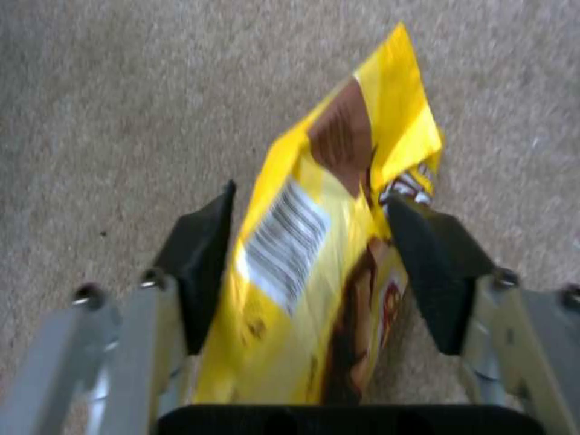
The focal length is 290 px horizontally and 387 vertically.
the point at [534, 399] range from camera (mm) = 63
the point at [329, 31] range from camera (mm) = 163
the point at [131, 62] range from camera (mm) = 173
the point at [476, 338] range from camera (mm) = 85
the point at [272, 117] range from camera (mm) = 163
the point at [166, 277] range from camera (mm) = 83
